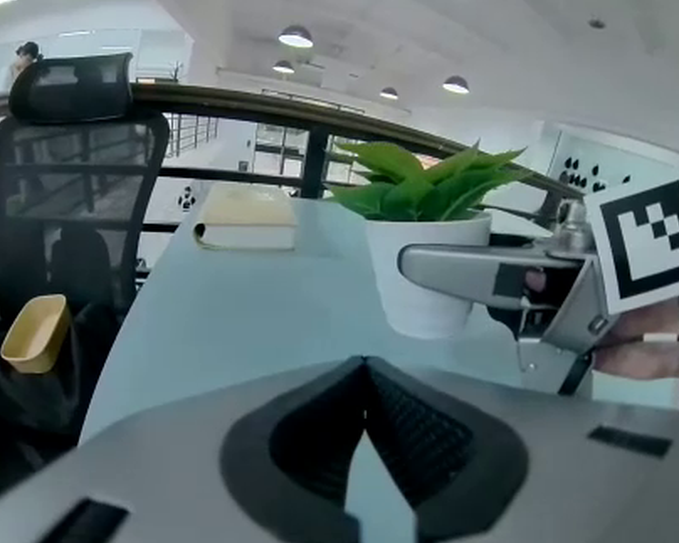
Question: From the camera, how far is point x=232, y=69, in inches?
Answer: Approx. 195.4 inches

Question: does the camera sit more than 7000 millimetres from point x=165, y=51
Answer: No

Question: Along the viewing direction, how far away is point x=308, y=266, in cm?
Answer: Approx. 38.4 centimetres

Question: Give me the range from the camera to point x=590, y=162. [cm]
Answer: Approx. 350.5 centimetres

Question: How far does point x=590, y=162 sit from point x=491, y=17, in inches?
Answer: Approx. 139.9 inches

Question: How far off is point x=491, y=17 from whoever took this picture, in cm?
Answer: Approx. 244.4 centimetres

